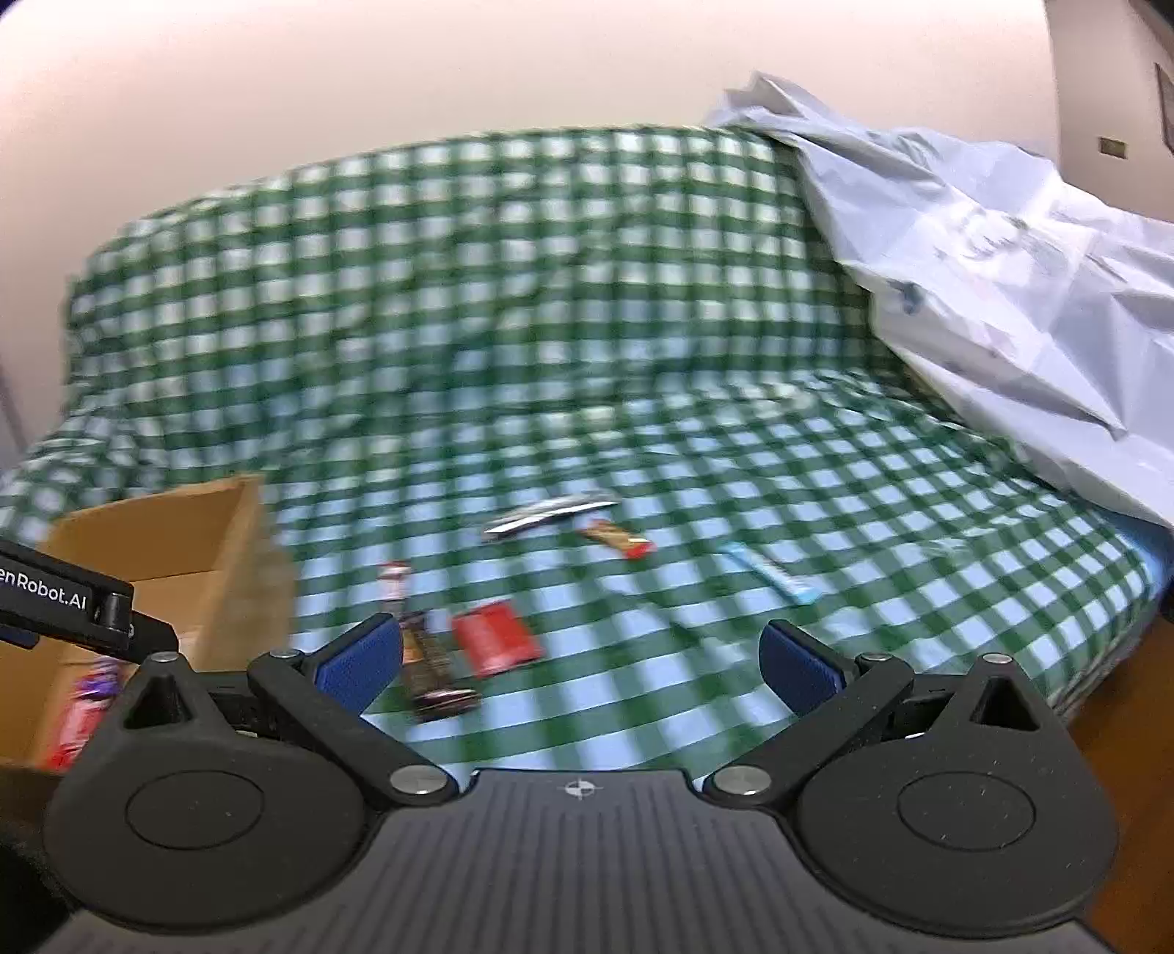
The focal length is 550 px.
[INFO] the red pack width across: 2.2 inches
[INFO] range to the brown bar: 16.1 inches
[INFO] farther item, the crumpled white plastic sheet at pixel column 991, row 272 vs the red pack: the crumpled white plastic sheet
